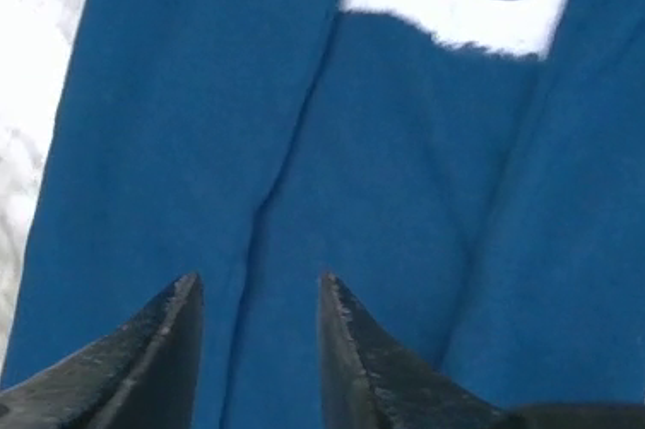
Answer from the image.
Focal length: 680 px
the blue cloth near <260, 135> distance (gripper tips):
115 millimeters
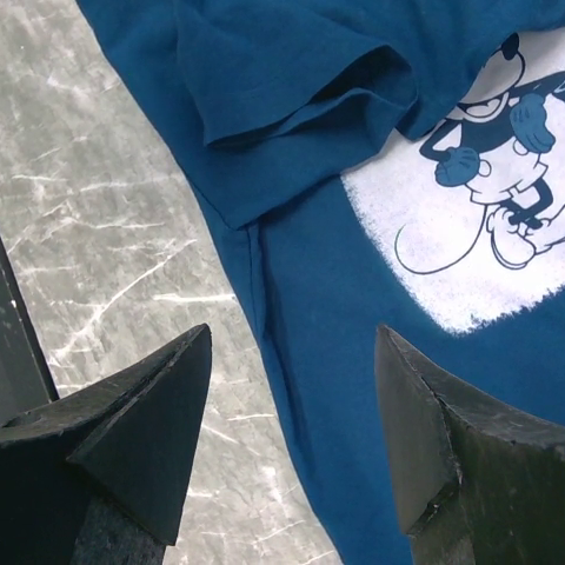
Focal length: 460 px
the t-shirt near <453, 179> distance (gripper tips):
150 millimeters
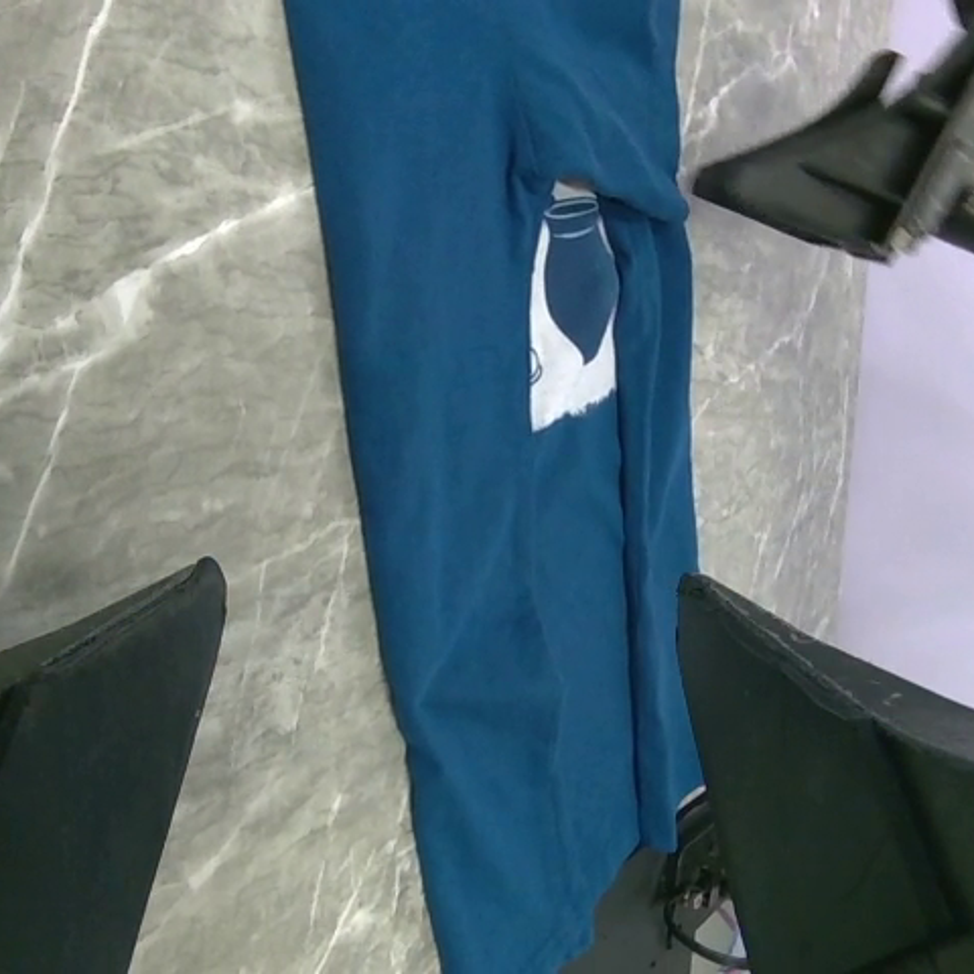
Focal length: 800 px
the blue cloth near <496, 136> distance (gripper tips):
201 millimeters
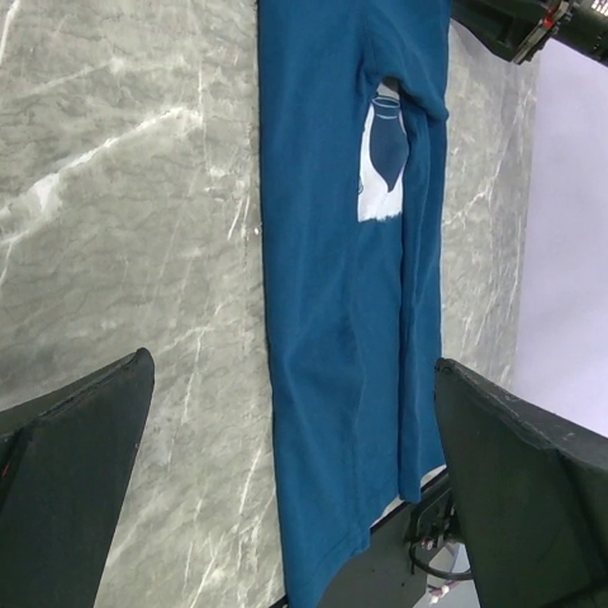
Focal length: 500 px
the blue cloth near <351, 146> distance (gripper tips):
241 millimeters
